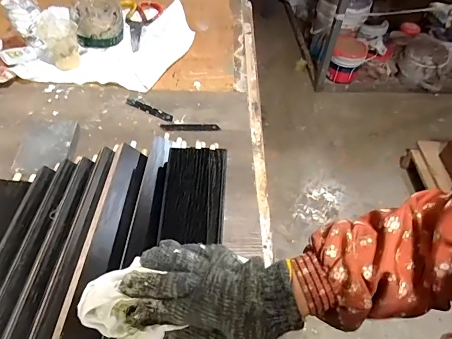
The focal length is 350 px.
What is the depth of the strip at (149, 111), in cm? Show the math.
Edges: (126, 99), (172, 119)
Actual size ~ 8.6 cm
Apparent size = sqrt((172 - 126)**2 + (119 - 99)**2) = 50 px
Depth = focal length * actual size / apparent size = 350 * 8.6 / 50 = 60.2 cm
